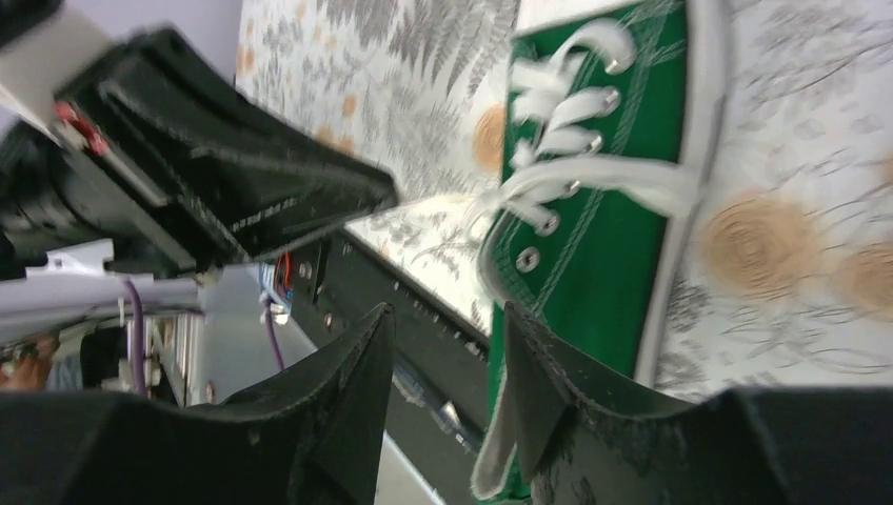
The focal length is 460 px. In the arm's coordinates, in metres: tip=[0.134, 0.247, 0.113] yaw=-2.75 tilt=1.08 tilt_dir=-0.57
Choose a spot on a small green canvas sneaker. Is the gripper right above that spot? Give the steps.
Small green canvas sneaker: pixel (618, 73)
Spot straight below the gripper: (550, 295)
Error right in the image ~ 0.021 m
Error up in the image ~ 0.088 m
Image right, in the arm's axes = (cos(yaw), sin(yaw)) = (cos(-2.75), sin(-2.75)) = (-0.924, -0.382)
Image up, in the arm's axes = (-sin(yaw), cos(yaw)) = (0.382, -0.924)
Move = error right * image right + error up * image up = 0.021 * (-0.924, -0.382) + 0.088 * (0.382, -0.924) = (0.014, -0.089) m
New position = tip + move = (0.134, 0.247) + (0.014, -0.089) = (0.148, 0.158) m
Distance to move = sqrt(0.014**2 + (-0.089)**2) = 0.090 m
Lined up (within 0.02 m)? 0.090 >= 0.02, so no
